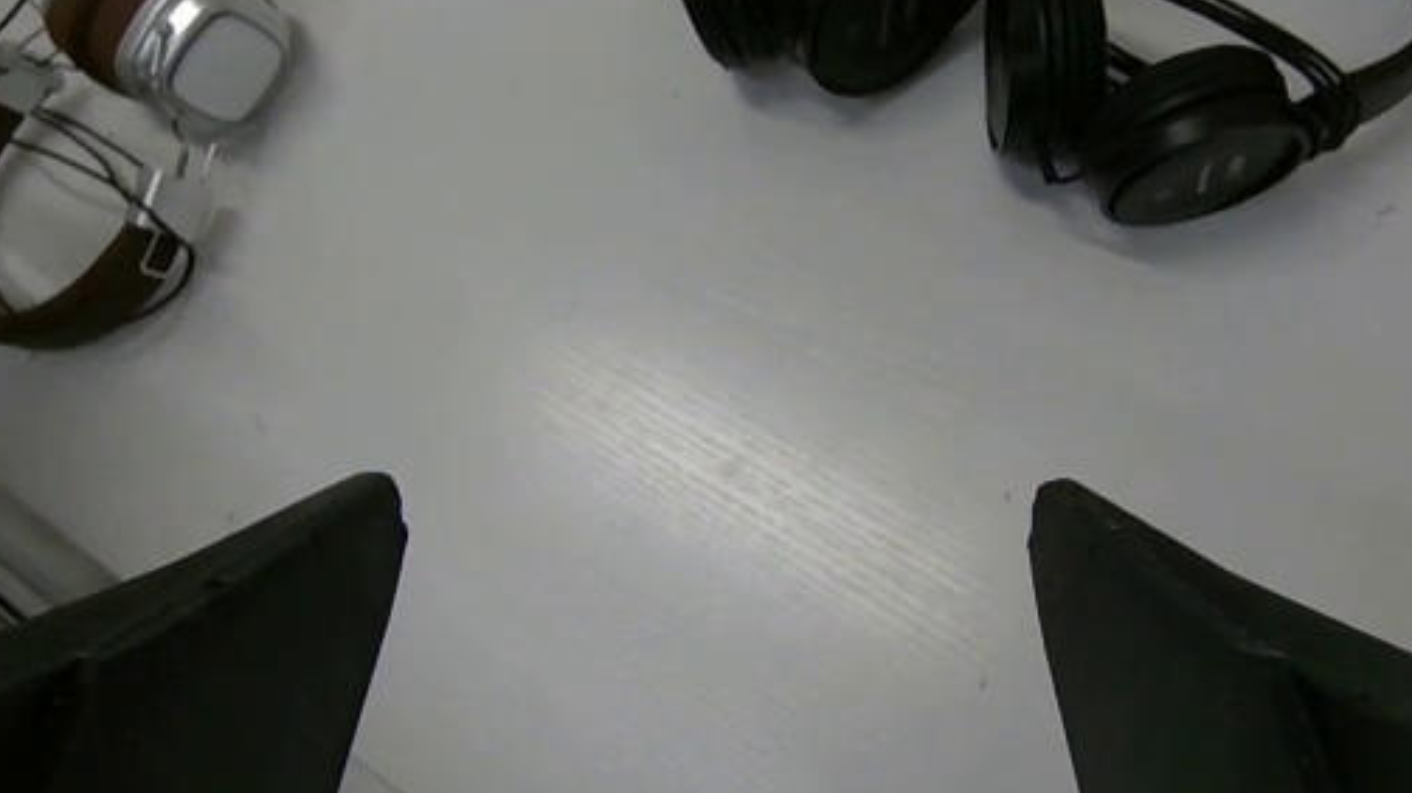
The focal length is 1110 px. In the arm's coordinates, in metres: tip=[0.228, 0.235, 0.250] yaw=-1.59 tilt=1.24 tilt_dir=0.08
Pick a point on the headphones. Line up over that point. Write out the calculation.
Headphones: at (1174, 142)
Going straight down, the gripper lands at: (941, 663)
Offset right in the image ≈ 0.086 m
Offset up in the image ≈ 0.146 m
Image right, in the arm's axes = (cos(yaw), sin(yaw)) = (cos(-1.59), sin(-1.59)) = (-0.019, -1.000)
Image up, in the arm's axes = (-sin(yaw), cos(yaw)) = (1.000, -0.019)
Move = offset right × image right + offset up × image up = 0.086 × (-0.019, -1.000) + 0.146 × (1.000, -0.019) = (0.144, -0.089) m
New position = tip + move = (0.228, 0.235) + (0.144, -0.089) = (0.372, 0.146) m
Distance to move = √(0.144² + (-0.089)²) = 0.169 m
Lined up before the move (within 0.02 m)? 0.169 ≥ 0.02, so no
